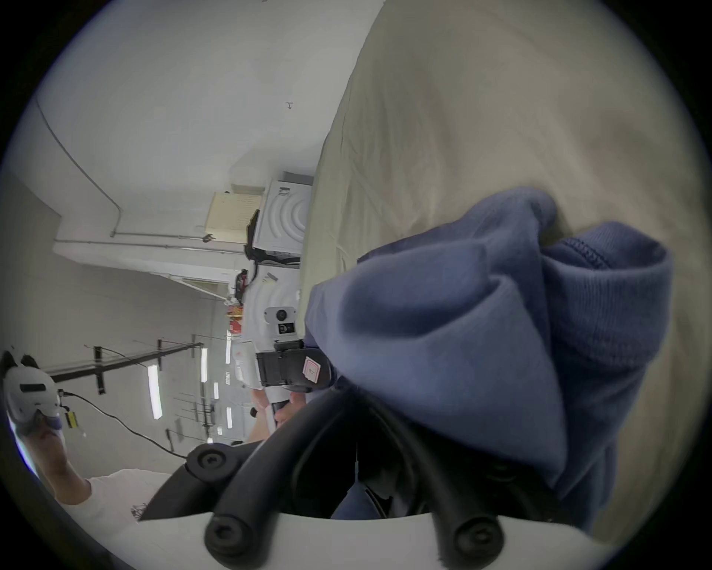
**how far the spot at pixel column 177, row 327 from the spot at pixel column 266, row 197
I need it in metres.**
5.807m

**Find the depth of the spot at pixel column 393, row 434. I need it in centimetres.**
6.0cm

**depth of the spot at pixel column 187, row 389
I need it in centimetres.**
421.8cm

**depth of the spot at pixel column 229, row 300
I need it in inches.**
56.7in

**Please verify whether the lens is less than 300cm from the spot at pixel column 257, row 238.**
Yes

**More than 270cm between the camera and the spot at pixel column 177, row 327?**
Yes

